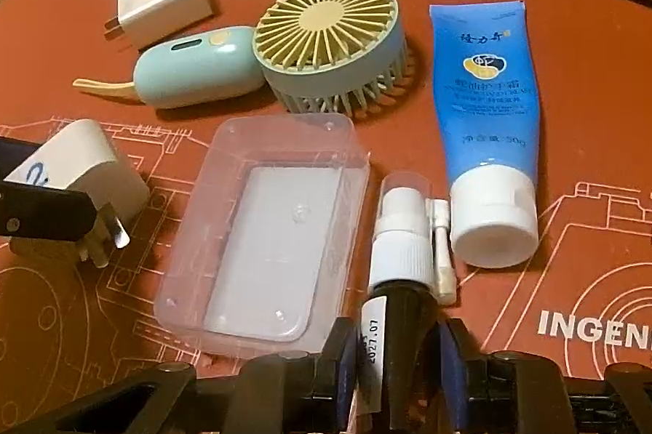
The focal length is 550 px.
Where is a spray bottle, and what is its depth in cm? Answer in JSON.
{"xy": [400, 310], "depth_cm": 13.7}
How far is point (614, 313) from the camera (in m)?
0.167
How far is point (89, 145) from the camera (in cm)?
18.1
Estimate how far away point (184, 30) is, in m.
0.286
